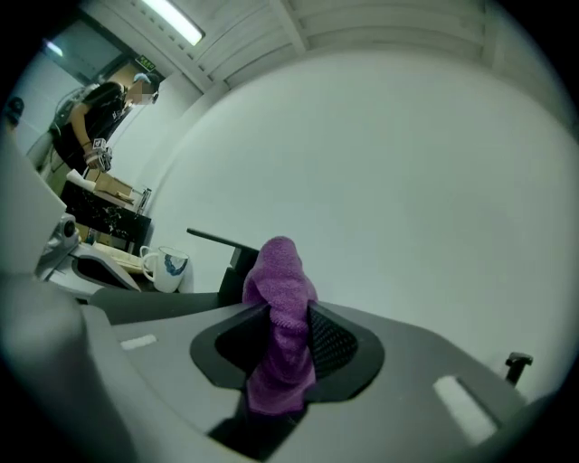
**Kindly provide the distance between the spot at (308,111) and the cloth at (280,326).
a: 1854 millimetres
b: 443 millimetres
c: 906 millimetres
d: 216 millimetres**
b

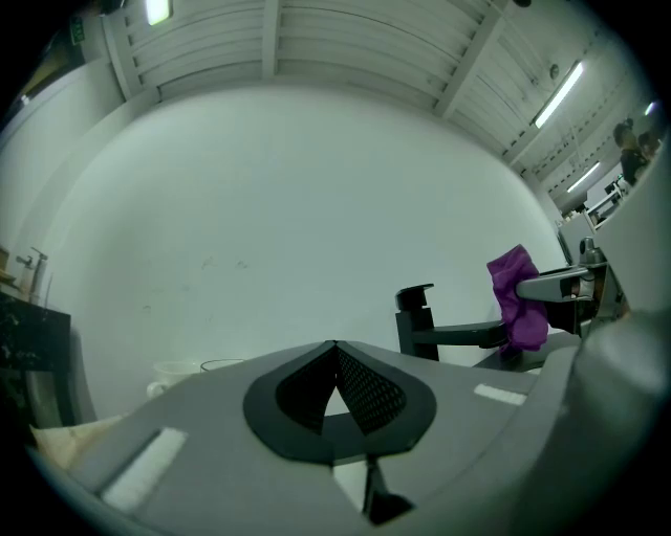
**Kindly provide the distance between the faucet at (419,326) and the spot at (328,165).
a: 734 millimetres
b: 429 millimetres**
b

